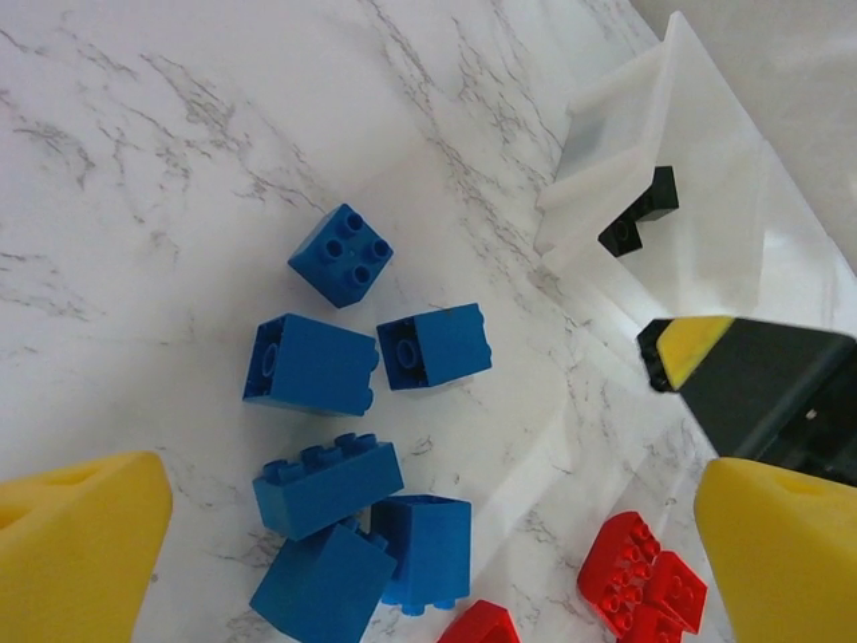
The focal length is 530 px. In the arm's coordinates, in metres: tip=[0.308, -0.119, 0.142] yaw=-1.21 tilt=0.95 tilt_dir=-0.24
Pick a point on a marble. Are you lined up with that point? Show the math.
Marble: at (182, 137)
Spot straight below the gripper: (214, 454)
Error right in the picture ≈ -0.025 m
Error up in the picture ≈ 0.123 m
Picture right, in the arm's axes = (cos(yaw), sin(yaw)) = (cos(-1.21), sin(-1.21)) = (0.353, -0.936)
Picture up, in the arm's axes = (-sin(yaw), cos(yaw)) = (0.936, 0.353)
Move = error right × picture right + error up × picture up = -0.025 × (0.353, -0.936) + 0.123 × (0.936, 0.353) = (0.106, 0.067) m
New position = tip + move = (0.308, -0.119) + (0.106, 0.067) = (0.414, -0.052) m
Length of the move = √(0.106² + 0.067²) = 0.125 m
Lined up (within 0.02 m)? 0.125 ≥ 0.02, so no
